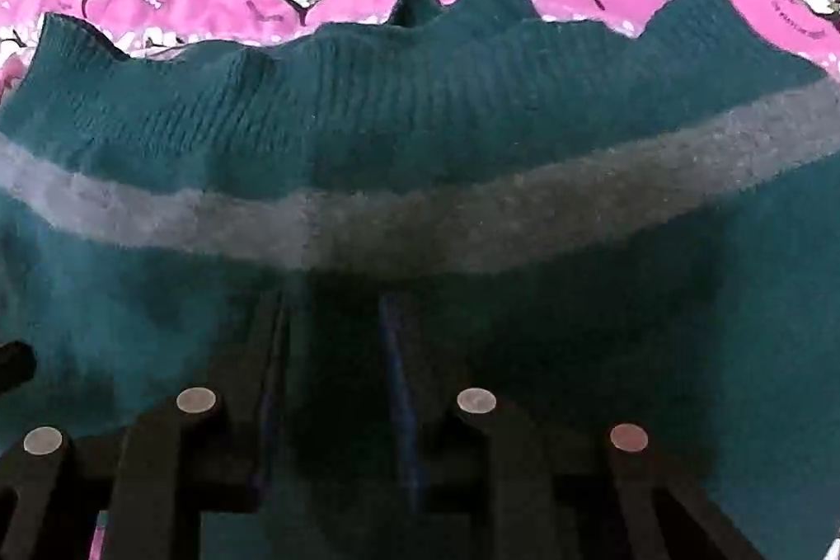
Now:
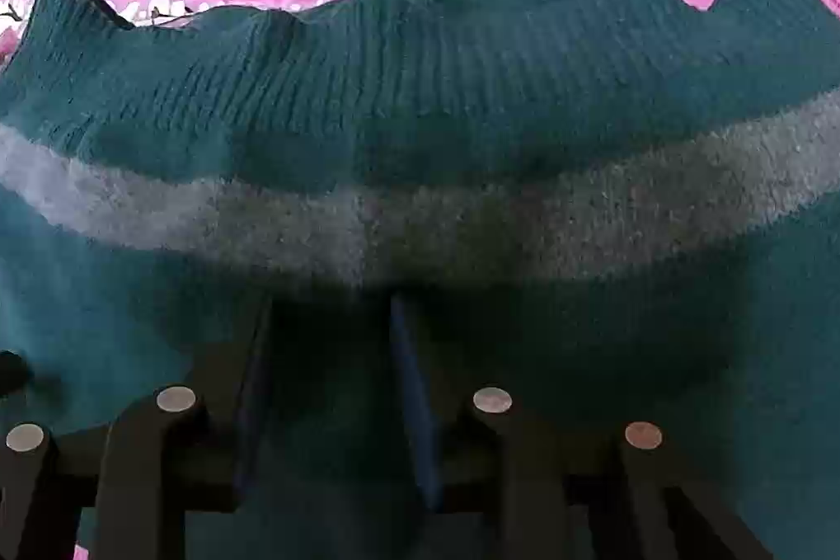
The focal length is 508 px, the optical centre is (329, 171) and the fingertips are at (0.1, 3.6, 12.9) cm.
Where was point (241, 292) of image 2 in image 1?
[217, 280]
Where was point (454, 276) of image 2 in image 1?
[380, 265]
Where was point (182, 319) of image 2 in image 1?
[167, 308]
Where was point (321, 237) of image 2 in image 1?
[275, 232]
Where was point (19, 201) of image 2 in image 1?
[26, 211]
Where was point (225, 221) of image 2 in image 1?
[201, 223]
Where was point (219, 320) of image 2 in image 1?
[200, 304]
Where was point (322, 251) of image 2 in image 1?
[275, 244]
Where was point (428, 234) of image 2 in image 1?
[362, 229]
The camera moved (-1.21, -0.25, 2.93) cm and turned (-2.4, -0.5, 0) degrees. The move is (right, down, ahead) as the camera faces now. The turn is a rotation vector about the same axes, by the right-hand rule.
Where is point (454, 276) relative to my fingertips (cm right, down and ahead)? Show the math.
In image 1: (380, 265)
Lens distortion: small
Corrected for the turn = (380, 265) rotated by (2.4, 0.5, 0) degrees = (384, 243)
Shift in x = 384 - 454 = -70 px
Pixels from centre = 384 - 329 = 55 px
Depth = (focal length * move right - pixels from centre * move ahead) / shift = (508 * (-1.21) - 55 * 2.93) / (-70) = (-614.68 - 161.15) / (-70) = -775.83 / (-70) = 11.1 cm
Right of the camera = (x - centre x) * depth / focal length = (454 - 329) * 11.1 / 508 = 2.7 cm
Down from the camera = (y - centre y) * depth / focal length = (276 - 171) * 11.1 / 508 = 2.3 cm
From the fingertips = (right, down, depth) - fingertips = (2.7, 2.3, 11.1) - (0.1, 3.6, 12.9) = (2.6, -1.3, -1.8) cm
Between the fingers? maybe
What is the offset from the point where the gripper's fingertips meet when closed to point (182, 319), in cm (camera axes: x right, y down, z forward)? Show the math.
In image 1: (167, 308)
Lens distortion: small
Corrected for the turn = (167, 308) rotated by (2.4, 0.5, 0) degrees = (174, 285)
Shift in y = 285 - 319 = -34 px
Pixels from centre = 285 - 171 = 114 px
Depth = (focal length * move down - pixels from centre * move ahead) / shift = (508 * (-0.25) - 114 * 2.93) / (-34) = (-127 - 334.02) / (-34) = -461.02 / (-34) = 13.6 cm
Right of the camera ~ -4.2 cm
Down from the camera ~ 4.2 cm
From the fingertips = (right, down, depth) - fingertips = (-4.2, 4.2, 13.6) - (0.1, 3.6, 12.9) = (-4.3, 0.6, 0.7) cm
Between the fingers? maybe
